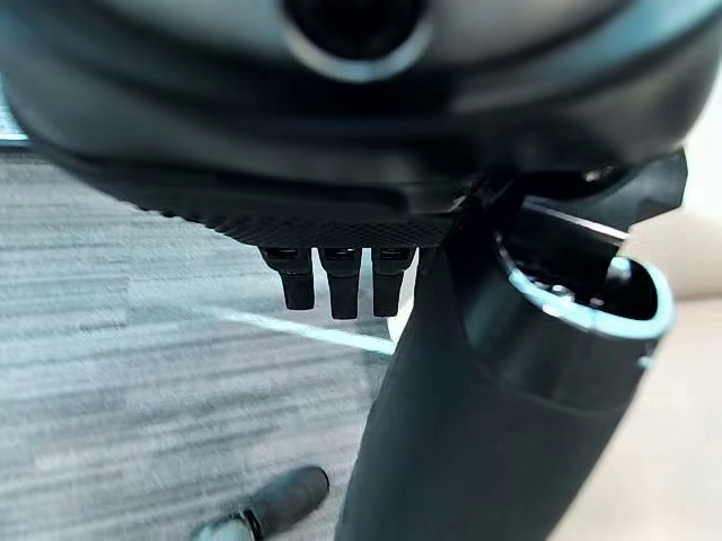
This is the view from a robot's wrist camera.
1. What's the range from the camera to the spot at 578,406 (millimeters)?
61 mm.
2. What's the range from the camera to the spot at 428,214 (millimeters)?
84 mm.
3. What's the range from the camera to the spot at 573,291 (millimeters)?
70 mm.
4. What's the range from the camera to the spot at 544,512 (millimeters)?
76 mm.
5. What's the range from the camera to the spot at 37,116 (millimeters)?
48 mm.
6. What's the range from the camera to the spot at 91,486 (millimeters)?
501 mm.
